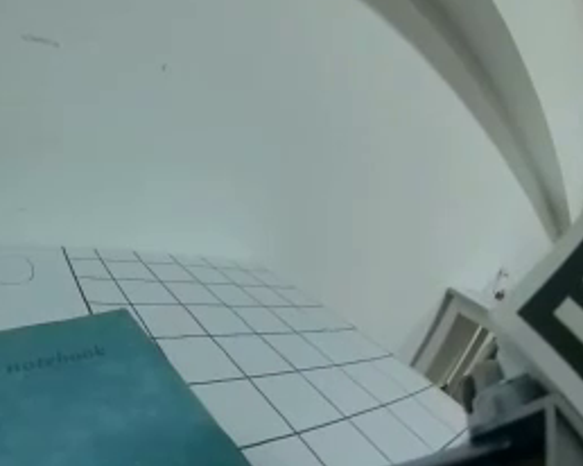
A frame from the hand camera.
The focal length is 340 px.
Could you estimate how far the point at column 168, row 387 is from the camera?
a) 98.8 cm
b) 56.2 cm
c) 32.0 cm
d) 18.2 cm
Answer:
d
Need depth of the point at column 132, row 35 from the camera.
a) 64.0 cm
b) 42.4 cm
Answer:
b
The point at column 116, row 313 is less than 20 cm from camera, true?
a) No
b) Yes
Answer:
a
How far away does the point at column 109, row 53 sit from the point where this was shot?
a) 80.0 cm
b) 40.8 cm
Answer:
b
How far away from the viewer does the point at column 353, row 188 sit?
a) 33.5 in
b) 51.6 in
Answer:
a
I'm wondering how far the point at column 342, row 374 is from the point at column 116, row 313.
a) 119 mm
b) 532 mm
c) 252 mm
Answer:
c
